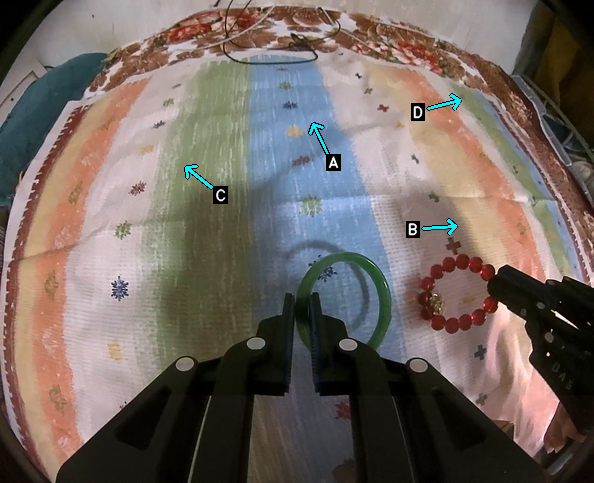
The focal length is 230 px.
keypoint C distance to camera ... 21.7 centimeters
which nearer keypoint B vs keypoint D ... keypoint B
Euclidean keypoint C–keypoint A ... 16.1 centimeters
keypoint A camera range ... 25.8 centimeters
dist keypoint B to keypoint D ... 43.3 centimeters
